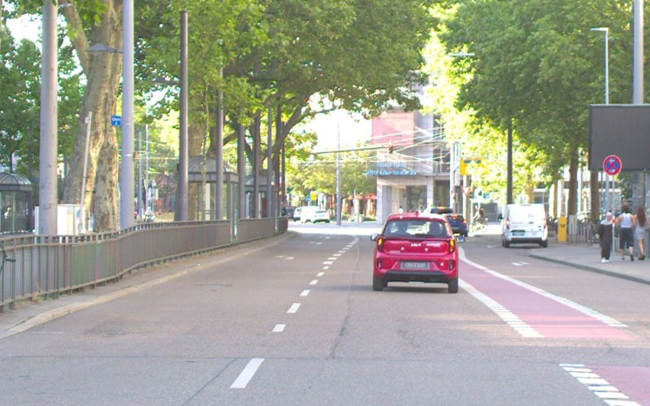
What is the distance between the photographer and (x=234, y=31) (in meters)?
66.3

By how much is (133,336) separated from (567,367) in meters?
5.85

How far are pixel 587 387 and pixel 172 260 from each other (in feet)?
92.6

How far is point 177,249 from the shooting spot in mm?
46471

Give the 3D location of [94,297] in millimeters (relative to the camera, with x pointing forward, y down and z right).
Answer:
(30193, 1391, -3415)

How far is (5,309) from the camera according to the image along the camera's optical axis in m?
26.0

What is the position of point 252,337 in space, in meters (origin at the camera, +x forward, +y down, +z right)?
(23.27, 1.53, -0.82)

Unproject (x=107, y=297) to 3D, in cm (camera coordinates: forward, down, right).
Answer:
(3068, 141, -327)

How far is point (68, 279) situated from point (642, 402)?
15337 millimetres

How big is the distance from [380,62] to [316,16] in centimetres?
814

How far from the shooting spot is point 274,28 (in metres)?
66.2

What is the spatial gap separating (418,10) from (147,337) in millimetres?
53772

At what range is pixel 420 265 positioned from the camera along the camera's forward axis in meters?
36.9

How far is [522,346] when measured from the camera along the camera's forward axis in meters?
22.3

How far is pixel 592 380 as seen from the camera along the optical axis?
1828cm

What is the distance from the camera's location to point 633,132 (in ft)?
214

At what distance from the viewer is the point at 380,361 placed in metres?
20.0
